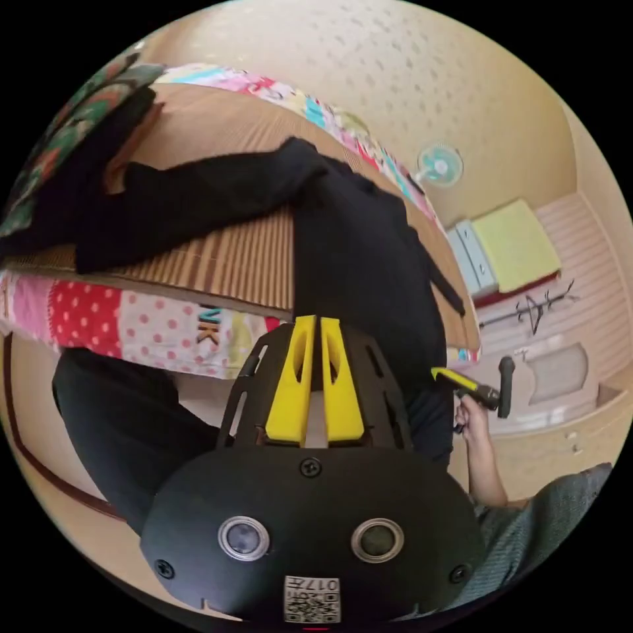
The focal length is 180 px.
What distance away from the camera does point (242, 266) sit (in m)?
0.255

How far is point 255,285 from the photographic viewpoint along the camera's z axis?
0.262 meters

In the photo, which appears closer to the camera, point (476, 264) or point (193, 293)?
point (193, 293)

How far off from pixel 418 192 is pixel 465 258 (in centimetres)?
132.7

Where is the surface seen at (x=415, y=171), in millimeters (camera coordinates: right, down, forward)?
(1072, -1694, 1499)

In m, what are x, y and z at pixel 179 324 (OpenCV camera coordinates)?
(-0.181, 0.002, 0.198)

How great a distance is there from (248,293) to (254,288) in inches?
0.46

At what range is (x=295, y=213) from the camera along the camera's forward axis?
0.337 m

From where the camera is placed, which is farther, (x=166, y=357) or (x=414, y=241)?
(x=414, y=241)

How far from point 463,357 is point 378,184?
95.5 cm

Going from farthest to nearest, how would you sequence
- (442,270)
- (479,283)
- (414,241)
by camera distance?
(479,283), (442,270), (414,241)

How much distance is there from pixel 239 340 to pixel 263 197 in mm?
230

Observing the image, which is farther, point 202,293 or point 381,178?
point 381,178

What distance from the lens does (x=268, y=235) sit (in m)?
0.293

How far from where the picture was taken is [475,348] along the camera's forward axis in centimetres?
94.1

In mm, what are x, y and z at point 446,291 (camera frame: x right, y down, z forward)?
(613, -149, 770)

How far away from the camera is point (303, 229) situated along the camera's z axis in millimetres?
328

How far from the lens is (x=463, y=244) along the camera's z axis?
6.710 feet

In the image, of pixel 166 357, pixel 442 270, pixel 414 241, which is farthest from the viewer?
pixel 442 270

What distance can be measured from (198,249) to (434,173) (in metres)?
2.089

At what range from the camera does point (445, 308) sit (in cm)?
73.5

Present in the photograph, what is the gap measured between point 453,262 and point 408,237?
0.866 meters

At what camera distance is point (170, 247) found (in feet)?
0.629
